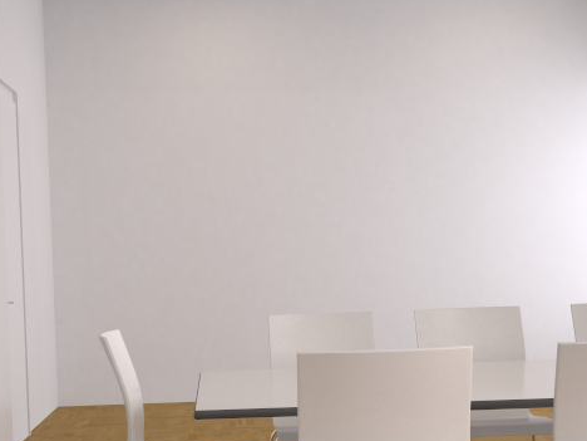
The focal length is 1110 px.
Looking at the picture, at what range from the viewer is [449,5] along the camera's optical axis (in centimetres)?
962

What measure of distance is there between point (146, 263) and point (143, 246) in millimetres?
140

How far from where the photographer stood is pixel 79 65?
9392 millimetres

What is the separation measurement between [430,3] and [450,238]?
78.1 inches

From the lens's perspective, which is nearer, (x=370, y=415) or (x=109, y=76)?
(x=370, y=415)

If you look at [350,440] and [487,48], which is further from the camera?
[487,48]

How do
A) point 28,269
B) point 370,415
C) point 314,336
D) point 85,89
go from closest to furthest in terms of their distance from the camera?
point 370,415 < point 314,336 < point 28,269 < point 85,89

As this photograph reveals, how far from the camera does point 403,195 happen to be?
31.3 feet

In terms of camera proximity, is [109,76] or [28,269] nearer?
[28,269]

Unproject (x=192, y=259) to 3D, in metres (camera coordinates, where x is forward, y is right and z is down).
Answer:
(9.39, -0.86, 0.33)

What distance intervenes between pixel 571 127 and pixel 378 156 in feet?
5.36

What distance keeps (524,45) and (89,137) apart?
3749 mm

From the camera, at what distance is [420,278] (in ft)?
31.2

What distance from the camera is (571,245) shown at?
9620 mm

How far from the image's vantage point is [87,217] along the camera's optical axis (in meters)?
9.35

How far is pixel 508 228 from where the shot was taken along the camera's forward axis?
959 centimetres

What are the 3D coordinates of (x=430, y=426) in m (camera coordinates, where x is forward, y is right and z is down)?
(3.07, 0.37, 0.56)

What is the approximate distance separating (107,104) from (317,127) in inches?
70.8

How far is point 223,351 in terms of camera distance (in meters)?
9.39

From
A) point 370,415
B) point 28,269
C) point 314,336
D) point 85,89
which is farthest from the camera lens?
point 85,89

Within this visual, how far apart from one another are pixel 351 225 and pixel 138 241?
181cm

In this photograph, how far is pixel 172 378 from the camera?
935 cm

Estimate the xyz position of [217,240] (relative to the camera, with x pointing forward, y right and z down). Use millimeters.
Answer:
(9414, -645, 171)
